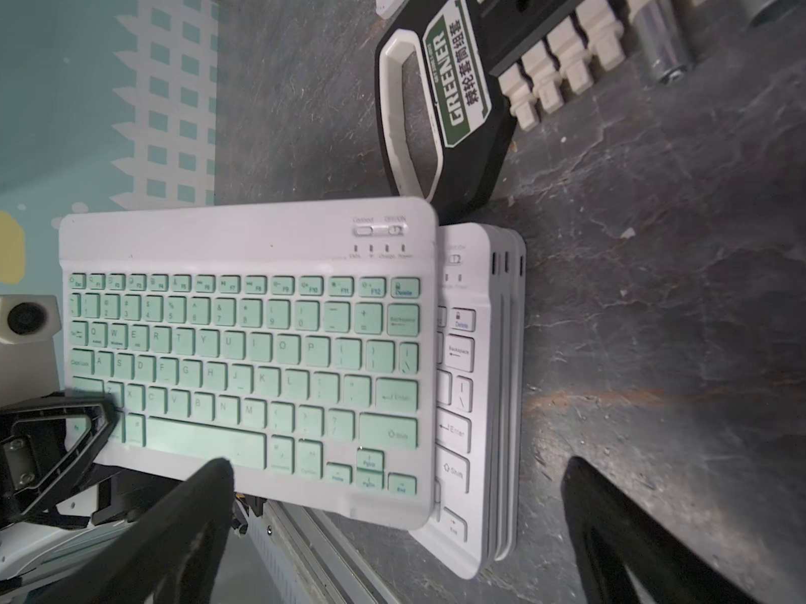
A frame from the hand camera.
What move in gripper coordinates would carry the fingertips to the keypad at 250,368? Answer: left: 8.1 centimeters / down: 2.8 centimeters / forward: 8.4 centimeters
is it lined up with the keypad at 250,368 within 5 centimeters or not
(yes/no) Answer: no
